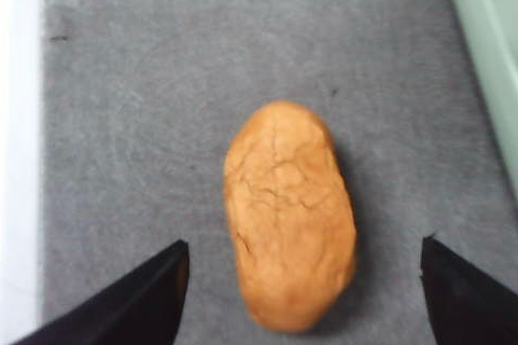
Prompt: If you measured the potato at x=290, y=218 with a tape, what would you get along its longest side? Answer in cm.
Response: 8.9 cm.

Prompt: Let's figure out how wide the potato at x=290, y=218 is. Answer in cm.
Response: 4.8 cm.

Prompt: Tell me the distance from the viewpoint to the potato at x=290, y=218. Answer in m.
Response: 0.183 m.

